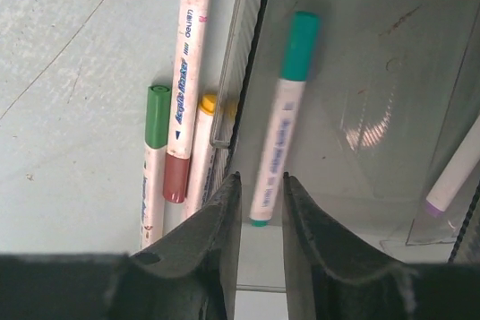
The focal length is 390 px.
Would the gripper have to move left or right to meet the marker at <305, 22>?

right

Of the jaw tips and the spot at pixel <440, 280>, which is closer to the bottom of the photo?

the spot at pixel <440, 280>

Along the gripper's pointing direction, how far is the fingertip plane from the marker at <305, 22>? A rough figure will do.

73 mm

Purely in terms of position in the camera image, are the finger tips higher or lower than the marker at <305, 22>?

lower

